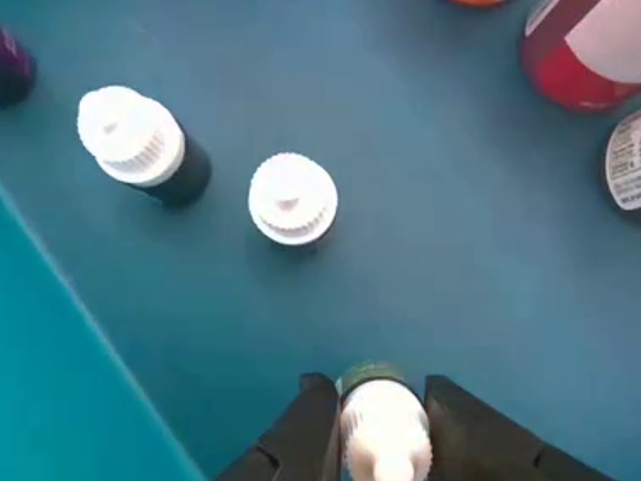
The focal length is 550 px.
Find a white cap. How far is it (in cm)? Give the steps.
Pixel: (294, 188)
Endpoints: (293, 153), (293, 244)
Span in the image = 244 - 153 = 91 px
True span: about 1.8 cm
Depth = focal length * true span / span in the image = 550 * 1.8 / 91 = 10.9 cm
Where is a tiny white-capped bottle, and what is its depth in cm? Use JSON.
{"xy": [384, 417], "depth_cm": 9.0}
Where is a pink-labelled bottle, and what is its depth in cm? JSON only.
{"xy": [606, 41], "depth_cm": 11.2}
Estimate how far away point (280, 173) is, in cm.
10.4
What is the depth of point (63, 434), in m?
0.110
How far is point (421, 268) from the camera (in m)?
0.150
